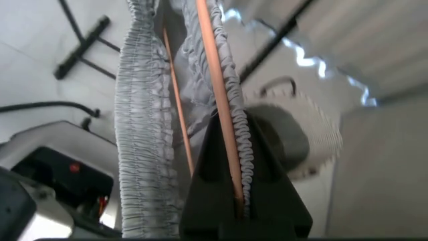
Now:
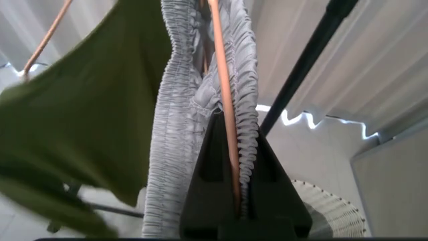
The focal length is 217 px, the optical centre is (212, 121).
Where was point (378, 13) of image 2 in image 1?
out of view
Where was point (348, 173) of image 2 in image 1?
[334, 125]
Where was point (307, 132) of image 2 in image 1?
[315, 79]
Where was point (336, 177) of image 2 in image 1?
[322, 124]
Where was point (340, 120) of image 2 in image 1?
[348, 78]
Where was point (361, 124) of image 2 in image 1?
[364, 87]
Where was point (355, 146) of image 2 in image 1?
[350, 105]
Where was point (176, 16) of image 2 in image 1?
out of view
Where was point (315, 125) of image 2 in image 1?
[325, 75]
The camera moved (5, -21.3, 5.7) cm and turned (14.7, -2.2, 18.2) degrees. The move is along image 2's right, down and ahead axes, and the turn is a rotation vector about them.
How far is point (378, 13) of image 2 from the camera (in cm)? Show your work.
Same point in image 1: out of view, so can't triangulate
Depth by eye ≈ 85.7 cm
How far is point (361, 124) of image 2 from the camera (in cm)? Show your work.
Same point in image 1: (364, 87)
Lens distortion: small
Corrected for the turn = (364, 87) rotated by (-14.7, 2.2, -18.2) degrees = (361, 95)
Parallax in y = 95 - 124 = -29 px
Pixels from centre = 95 - 121 = -26 px
Depth = (focal length × move down - pixels from centre × move ahead) / parallax = (217 × (-21.3) - (-26) × 5.7) / (-29) = (-4622.1 - (-148.2)) / (-29) = -4473.9 / (-29) = 154.3 cm
